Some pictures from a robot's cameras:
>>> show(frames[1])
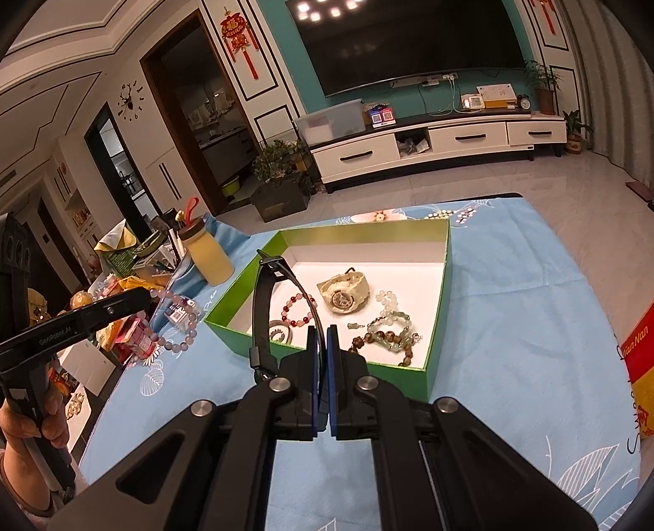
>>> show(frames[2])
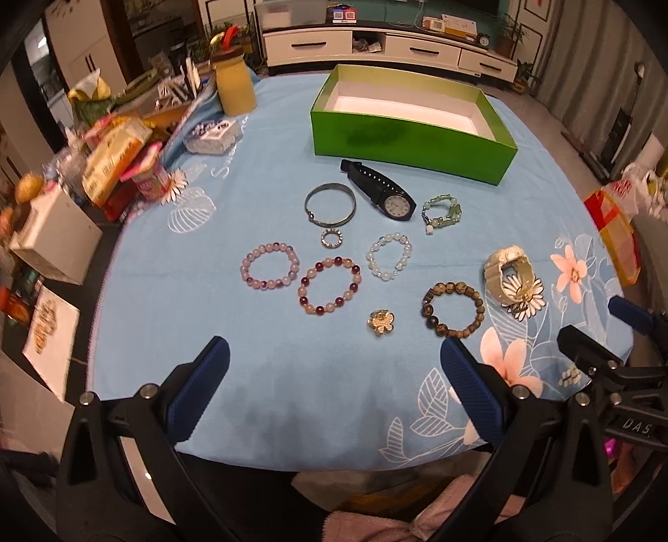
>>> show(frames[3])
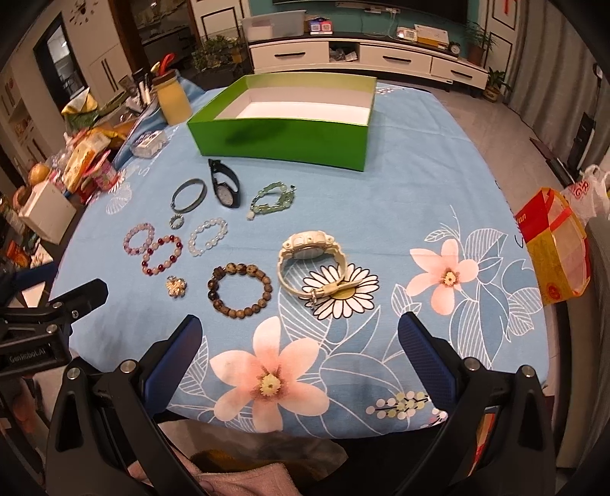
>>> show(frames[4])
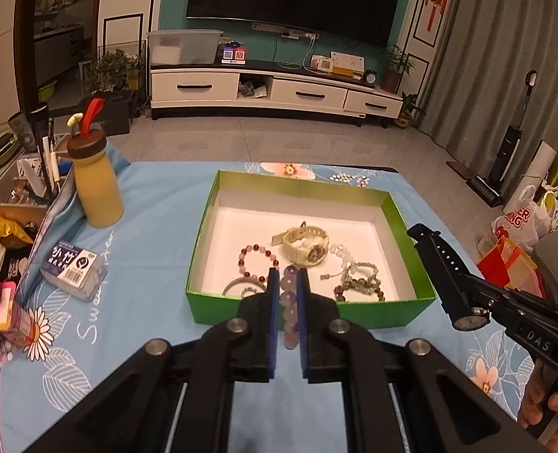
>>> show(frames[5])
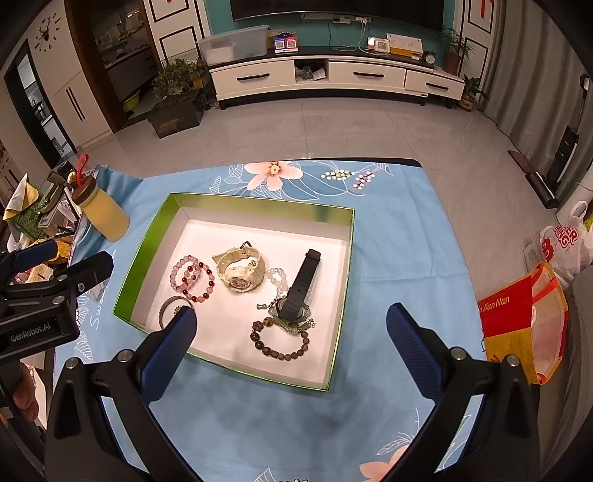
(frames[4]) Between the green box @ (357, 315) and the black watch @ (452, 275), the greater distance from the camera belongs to the green box.
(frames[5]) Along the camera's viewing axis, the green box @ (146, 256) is 0.28 m out.
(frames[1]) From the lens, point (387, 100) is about 1.65 m away.
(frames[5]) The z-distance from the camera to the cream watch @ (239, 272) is 0.27 m.
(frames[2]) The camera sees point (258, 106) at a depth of 0.42 m.
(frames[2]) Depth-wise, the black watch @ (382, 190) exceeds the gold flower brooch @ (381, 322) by 0.05 m.
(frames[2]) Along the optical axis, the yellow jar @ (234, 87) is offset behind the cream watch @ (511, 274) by 0.12 m.
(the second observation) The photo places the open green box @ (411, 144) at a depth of 0.29 m.
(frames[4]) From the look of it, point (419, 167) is 1.74 m from the camera.
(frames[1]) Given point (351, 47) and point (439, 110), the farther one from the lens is point (439, 110).
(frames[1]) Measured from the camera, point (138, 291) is 0.16 m away.
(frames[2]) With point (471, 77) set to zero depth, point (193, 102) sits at -1.14 m.
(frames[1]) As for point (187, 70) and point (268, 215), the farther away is point (187, 70).
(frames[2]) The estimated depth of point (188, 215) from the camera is 0.29 m.
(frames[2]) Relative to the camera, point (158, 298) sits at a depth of 0.24 m.
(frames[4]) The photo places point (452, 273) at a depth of 0.16 m.
